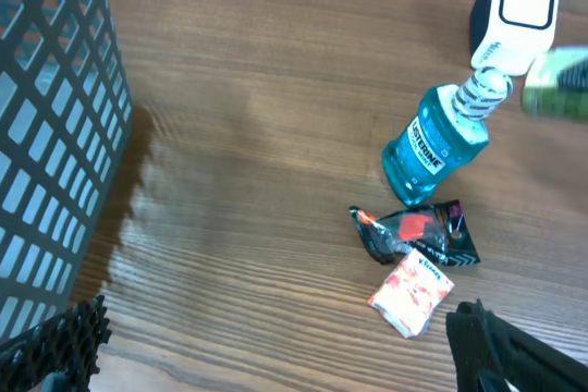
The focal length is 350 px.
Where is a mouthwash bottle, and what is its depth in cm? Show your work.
Position in the image: (443, 137)
Edge pixels: (420, 103), (474, 157)
Apparent size = √((474 - 420)² + (157 - 103)²) = 76 px
Physical size ≈ 6.9 cm
Depth = focal length × physical size / apparent size = 350 × 6.9 / 76 = 31.8 cm
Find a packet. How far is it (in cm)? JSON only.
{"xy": [426, 229], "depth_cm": 38.0}
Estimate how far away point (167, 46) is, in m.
0.484
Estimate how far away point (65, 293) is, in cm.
32.2
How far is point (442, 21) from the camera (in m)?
0.548
